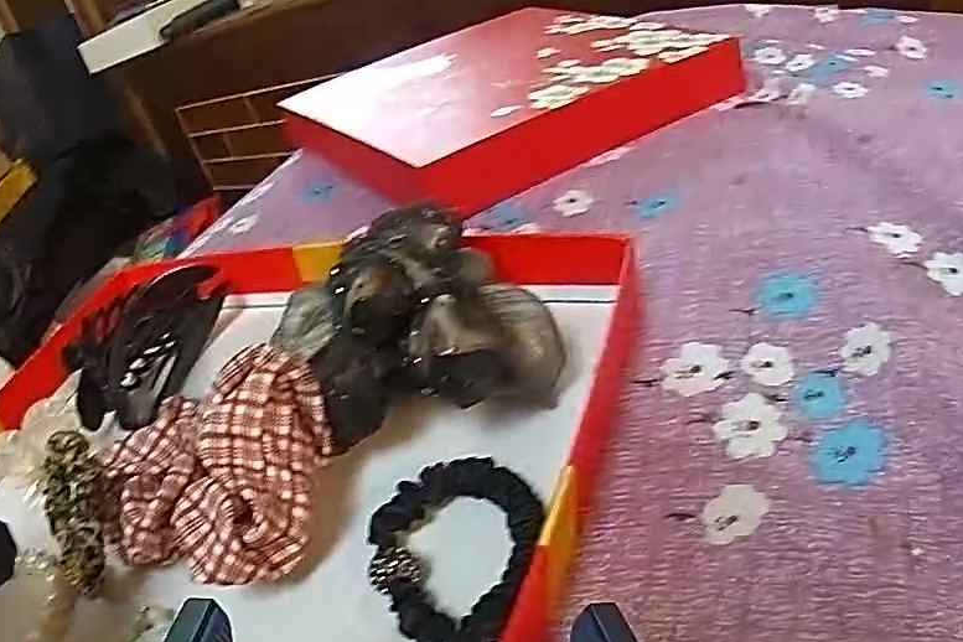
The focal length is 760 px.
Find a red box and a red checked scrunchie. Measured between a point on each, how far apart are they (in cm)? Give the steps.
Red box: at (476, 114), depth ≈ 38.7 cm
Red checked scrunchie: at (215, 483), depth ≈ 20.6 cm
Difference across the image ≈ 20.5 cm
Depth difference = 38.7 - 20.6 = 18.1 cm
Straight-line distance = √(difference across the image² + depth difference²) = √(20.5² + 18.1²) = 27.3 cm
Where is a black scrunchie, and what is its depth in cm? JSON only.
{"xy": [462, 479], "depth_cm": 21.8}
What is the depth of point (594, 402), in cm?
20.8
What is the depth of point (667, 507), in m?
0.20
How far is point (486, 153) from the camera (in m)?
0.36
